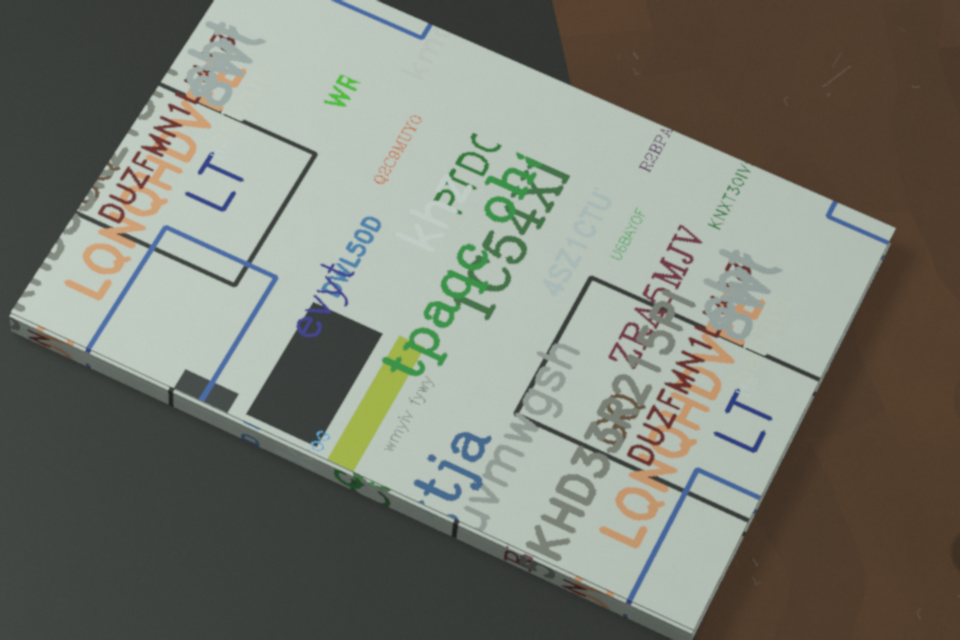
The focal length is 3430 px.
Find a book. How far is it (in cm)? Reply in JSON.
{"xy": [462, 294], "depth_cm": 110.2}
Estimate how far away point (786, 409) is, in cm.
108.8
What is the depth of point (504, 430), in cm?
107.8
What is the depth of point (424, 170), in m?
1.12
